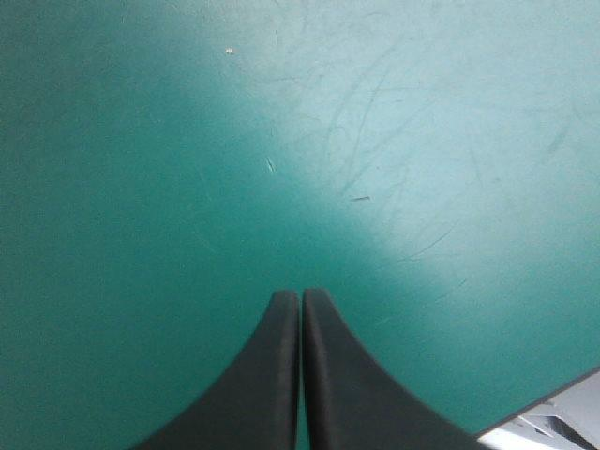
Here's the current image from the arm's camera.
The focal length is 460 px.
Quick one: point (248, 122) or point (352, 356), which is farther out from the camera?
Point (248, 122).

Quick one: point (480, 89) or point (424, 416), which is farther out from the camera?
Point (480, 89).

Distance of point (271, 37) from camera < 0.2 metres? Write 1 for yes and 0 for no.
0

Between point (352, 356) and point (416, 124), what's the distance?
~0.180 metres.

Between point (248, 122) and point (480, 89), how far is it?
~0.121 metres.

